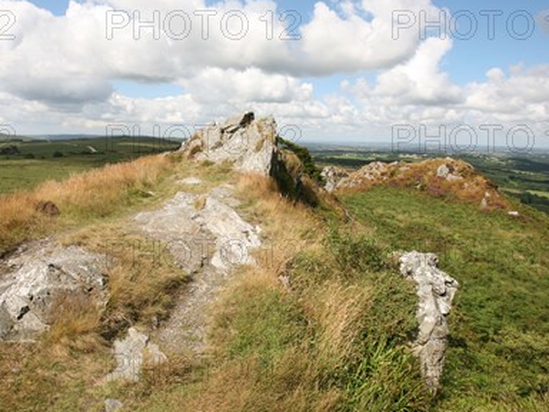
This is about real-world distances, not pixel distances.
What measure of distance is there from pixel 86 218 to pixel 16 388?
28.4 feet

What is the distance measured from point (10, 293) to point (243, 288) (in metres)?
5.44

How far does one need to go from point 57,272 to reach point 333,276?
7174mm

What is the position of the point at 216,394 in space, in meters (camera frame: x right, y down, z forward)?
(-1.04, 3.28, 7.06)

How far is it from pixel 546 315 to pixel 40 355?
2136cm

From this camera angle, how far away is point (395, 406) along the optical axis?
834 centimetres

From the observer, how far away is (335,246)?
12951mm

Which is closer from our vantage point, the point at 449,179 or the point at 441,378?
the point at 441,378

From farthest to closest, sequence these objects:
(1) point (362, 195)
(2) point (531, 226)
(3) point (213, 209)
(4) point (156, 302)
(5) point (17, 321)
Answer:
(1) point (362, 195)
(2) point (531, 226)
(3) point (213, 209)
(4) point (156, 302)
(5) point (17, 321)

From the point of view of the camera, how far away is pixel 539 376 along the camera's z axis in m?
14.3

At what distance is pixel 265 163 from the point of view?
2066 cm

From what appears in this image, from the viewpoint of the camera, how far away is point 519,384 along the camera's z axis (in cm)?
1331

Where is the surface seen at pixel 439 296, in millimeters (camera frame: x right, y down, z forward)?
(4971, 2727, 12585)

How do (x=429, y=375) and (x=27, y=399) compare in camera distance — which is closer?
(x=27, y=399)

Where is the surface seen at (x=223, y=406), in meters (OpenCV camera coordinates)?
(-0.86, 3.31, 6.69)

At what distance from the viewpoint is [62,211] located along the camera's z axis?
14.9 meters

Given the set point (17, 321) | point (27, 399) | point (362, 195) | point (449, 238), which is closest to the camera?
point (27, 399)

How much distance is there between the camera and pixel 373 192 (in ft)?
149

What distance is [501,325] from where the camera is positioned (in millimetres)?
17851

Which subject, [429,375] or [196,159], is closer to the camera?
[429,375]

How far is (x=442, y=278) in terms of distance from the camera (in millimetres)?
13347

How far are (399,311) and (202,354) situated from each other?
203 inches

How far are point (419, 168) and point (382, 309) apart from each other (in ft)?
143
